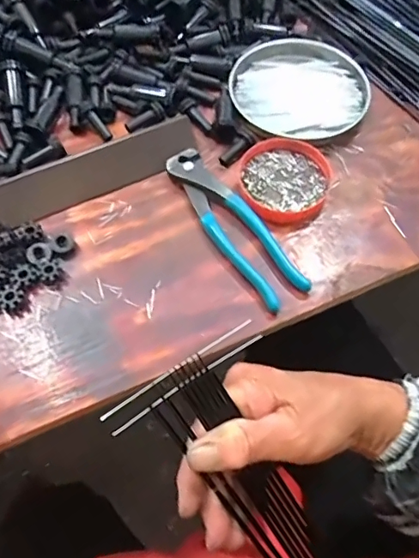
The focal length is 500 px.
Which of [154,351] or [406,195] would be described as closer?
[154,351]

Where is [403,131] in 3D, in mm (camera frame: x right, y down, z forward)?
(188, -144, 471)

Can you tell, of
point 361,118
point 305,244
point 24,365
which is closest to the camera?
point 24,365

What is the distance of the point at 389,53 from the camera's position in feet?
1.64

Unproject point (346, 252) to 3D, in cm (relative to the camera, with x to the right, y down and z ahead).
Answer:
(11.5, -2.2, 41.2)

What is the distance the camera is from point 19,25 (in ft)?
1.64

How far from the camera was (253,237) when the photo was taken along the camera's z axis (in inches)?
16.23

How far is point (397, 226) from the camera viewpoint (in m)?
0.42

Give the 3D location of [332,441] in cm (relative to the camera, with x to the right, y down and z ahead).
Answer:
(7.0, 9.3, 28.1)

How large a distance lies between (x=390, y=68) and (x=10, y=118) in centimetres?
37.8

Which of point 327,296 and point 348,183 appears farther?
point 348,183

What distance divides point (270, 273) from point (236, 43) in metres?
0.28

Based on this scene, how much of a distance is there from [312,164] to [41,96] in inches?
10.50

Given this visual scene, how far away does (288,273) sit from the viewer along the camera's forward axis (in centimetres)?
39.3

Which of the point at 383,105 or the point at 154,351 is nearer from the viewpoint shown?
the point at 154,351

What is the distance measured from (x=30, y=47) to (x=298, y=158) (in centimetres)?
27.7

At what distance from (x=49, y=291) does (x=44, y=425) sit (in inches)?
4.01

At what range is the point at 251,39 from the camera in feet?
1.70

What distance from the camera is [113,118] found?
1.551ft

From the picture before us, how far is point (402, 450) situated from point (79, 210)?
31.4 centimetres

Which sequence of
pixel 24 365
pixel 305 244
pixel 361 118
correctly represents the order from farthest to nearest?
pixel 361 118, pixel 305 244, pixel 24 365

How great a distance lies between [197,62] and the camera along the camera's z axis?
490 mm

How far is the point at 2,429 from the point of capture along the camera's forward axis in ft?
1.14
